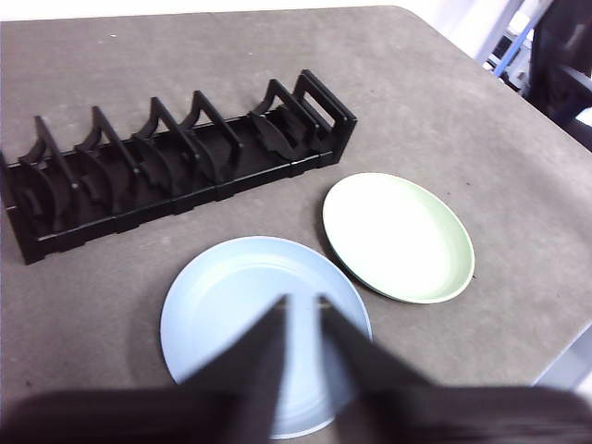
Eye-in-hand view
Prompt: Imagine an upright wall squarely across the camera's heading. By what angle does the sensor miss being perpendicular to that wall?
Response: 42°

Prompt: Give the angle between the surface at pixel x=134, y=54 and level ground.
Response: 0°

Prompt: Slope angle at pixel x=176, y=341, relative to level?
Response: 40°

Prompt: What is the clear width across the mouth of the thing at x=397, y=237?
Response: 0.179 m

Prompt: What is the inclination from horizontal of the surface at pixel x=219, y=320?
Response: 3°

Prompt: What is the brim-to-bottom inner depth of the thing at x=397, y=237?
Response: 0.019 m

